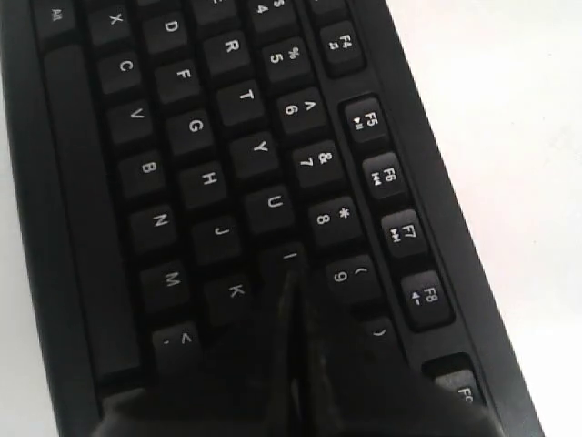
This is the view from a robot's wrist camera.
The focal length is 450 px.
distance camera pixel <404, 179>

14.1 centimetres.

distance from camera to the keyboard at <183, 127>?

15.3 centimetres.

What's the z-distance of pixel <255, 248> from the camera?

14.3 centimetres.

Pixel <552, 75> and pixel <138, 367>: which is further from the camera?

Pixel <552, 75>.

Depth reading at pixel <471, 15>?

17.3 centimetres.

